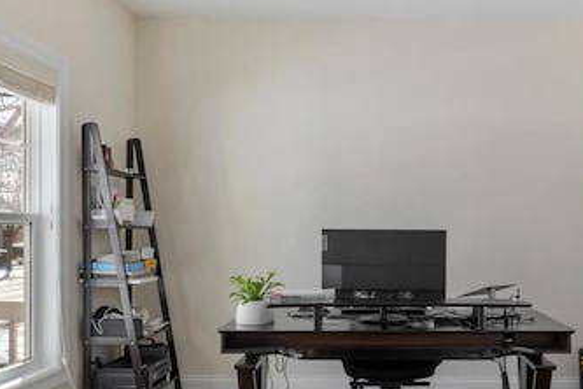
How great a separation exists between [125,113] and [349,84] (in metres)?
1.57

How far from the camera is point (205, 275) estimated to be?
14.0 feet

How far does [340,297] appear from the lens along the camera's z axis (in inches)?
111

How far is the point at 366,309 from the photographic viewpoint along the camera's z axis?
2914mm

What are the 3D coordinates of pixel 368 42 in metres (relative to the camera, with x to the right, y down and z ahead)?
(0.57, -1.07, 4.24)

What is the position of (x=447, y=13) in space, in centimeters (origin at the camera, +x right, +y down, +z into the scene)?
(109, -125, 405)

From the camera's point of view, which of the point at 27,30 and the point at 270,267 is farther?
the point at 270,267

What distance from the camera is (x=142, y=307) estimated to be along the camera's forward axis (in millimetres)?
4301

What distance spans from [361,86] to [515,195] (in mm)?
1354

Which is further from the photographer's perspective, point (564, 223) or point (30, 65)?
point (564, 223)

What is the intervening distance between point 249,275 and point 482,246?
1.70m

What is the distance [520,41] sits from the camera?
161 inches

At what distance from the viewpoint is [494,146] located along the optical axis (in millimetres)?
4038

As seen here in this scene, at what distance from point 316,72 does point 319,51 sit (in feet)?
0.50

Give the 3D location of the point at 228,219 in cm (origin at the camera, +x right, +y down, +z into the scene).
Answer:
(-43, 20, 428)

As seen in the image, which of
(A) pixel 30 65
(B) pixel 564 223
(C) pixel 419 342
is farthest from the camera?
(B) pixel 564 223

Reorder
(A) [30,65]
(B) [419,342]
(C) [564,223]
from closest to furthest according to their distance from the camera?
(B) [419,342], (A) [30,65], (C) [564,223]

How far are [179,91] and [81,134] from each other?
91 cm

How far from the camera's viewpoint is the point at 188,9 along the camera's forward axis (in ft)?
14.2

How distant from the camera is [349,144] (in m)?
4.20

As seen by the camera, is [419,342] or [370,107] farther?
[370,107]

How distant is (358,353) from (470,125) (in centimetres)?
213

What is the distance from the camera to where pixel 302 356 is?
2626mm
